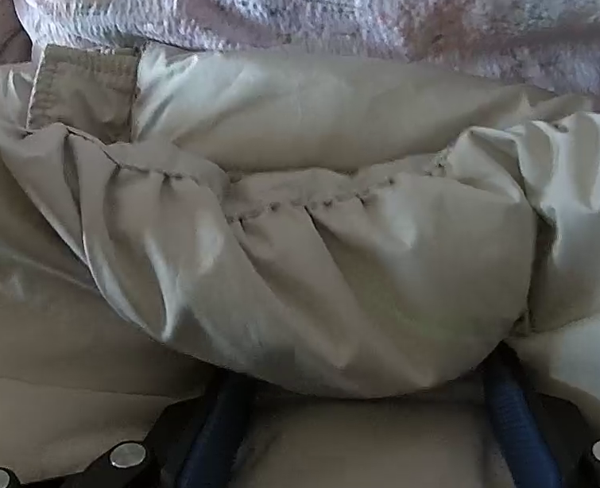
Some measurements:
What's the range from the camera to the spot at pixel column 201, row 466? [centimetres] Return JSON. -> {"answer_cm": 7.4}
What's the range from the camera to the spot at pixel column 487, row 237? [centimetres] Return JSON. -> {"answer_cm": 8.4}
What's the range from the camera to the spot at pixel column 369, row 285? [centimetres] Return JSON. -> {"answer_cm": 8.7}
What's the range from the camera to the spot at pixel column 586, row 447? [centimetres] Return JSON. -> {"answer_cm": 6.6}
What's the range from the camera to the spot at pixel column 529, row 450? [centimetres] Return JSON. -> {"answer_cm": 7.2}
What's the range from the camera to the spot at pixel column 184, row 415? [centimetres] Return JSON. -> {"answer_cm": 8.7}
